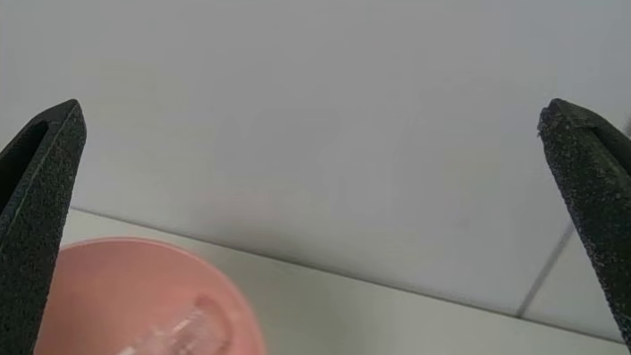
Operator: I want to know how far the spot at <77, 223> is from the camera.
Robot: Roughly 402 mm from the viewpoint.
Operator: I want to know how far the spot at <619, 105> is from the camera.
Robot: Roughly 275 mm from the viewpoint.
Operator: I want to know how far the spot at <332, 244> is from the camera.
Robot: Roughly 382 mm from the viewpoint.
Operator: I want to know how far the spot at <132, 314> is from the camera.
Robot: Roughly 319 mm from the viewpoint.
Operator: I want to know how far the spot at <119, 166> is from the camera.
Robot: Roughly 365 mm from the viewpoint.
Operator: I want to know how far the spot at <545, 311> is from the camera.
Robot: Roughly 385 mm from the viewpoint.
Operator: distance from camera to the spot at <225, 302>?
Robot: About 297 mm.
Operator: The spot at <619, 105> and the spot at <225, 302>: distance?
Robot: Just about 211 mm.
